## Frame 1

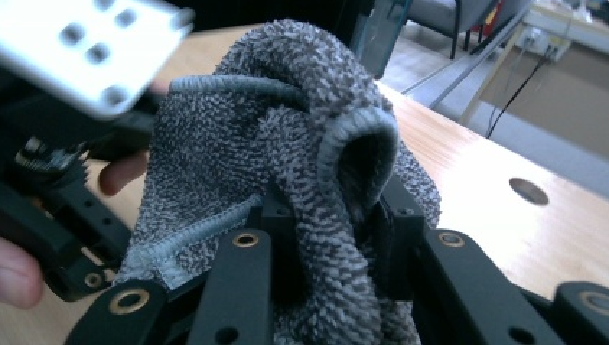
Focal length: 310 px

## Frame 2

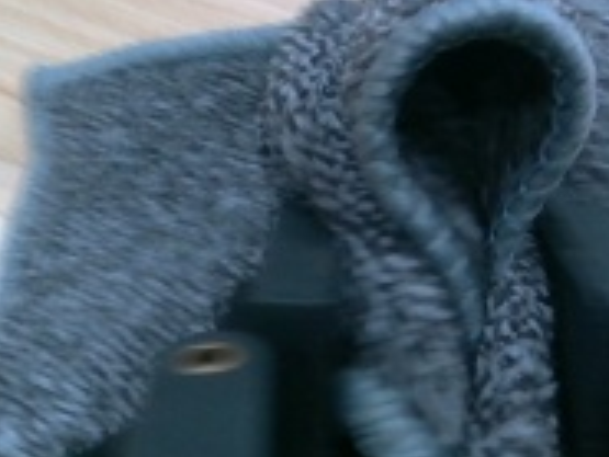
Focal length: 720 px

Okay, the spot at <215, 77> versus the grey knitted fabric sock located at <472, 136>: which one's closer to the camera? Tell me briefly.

I'd say the grey knitted fabric sock located at <472, 136>.

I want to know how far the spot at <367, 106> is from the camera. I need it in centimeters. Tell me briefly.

Roughly 8.2 centimetres from the viewpoint.

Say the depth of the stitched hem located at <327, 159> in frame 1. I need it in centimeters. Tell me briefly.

Maybe 7.4 centimetres.

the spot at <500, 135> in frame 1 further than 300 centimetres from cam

nope

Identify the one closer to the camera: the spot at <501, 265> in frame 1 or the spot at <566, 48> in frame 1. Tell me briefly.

The closer one is the spot at <501, 265> in frame 1.

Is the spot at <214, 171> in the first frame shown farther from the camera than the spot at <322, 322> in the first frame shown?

yep

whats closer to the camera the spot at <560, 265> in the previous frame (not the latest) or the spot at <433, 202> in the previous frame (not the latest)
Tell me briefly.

That's the spot at <433, 202> in the previous frame (not the latest).

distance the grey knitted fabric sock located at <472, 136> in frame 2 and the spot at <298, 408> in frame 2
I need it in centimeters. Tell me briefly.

About 4.0 centimetres apart.

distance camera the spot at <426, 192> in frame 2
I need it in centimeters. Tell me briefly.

Estimated at 8.5 centimetres.

